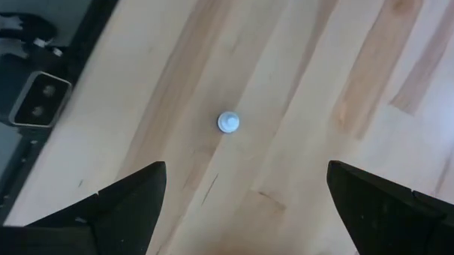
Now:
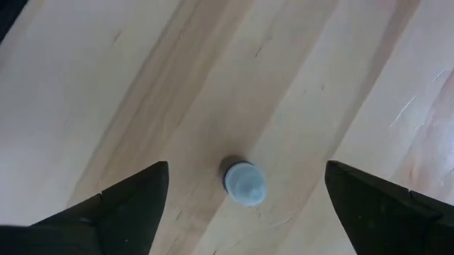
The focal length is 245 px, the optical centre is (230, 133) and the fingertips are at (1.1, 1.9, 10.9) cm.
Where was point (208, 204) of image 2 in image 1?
[210, 144]
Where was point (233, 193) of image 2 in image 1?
[222, 127]
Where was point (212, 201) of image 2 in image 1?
[213, 142]
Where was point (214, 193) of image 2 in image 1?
[214, 138]
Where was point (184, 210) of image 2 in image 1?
[196, 149]
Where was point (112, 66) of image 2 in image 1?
[149, 67]
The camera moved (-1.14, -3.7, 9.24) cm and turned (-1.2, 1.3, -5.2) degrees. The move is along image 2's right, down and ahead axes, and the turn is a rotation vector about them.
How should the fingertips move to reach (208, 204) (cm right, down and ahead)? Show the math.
Match in image 1: (210, 144)
Lens distortion: small
Without the rotation = (210, 144) rotated by (1.2, -1.3, 5.2) degrees = (204, 137)
Shift in y = 137 − 204 = -67 px
Pixels from centre = 137 − 133 = 4 px
Depth = (focal length × move down − pixels from centre × move ahead) / shift = (245 × (-3.7) − 4 × 9.24) / (-67) = (-906.5 − 36.96) / (-67) = -943.46 / (-67) = 14.1 cm
Right of the camera = (x − centre x) × depth / focal length = (208 − 230) × 14.1 / 245 = -1.3 cm
Down from the camera = (y − centre y) × depth / focal length = (204 − 133) × 14.1 / 245 = 4.1 cm
Offset = (right, down, depth) − fingertips = (-1.3, 4.1, 14.1) − (1.1, 1.9, 10.9) = (-2.4, 2.2, 3.2) cm
Between the fingers? no
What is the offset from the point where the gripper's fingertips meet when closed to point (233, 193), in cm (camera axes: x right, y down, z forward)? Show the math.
Match in image 1: (222, 127)
Lens distortion: small
Without the rotation = (222, 127) rotated by (1.2, -1.3, 5.2) degrees = (217, 121)
Shift in y = 121 − 193 = -72 px
Pixels from centre = 121 − 133 = -12 px
Depth = (focal length × move down − pixels from centre × move ahead) / shift = (245 × (-3.7) − (-12) × 9.24) / (-72) = (-906.5 − (-110.88)) / (-72) = -795.62 / (-72) = 11.1 cm
Right of the camera = (x − centre x) × depth / focal length = (233 − 230) × 11.1 / 245 = 0.1 cm
Down from the camera = (y − centre y) × depth / focal length = (193 − 133) × 11.1 / 245 = 2.7 cm
Offset = (right, down, depth) − fingertips = (0.1, 2.7, 11.1) − (1.1, 1.9, 10.9) = (-1.0, 0.8, 0.2) cm
Between the fingers? yes
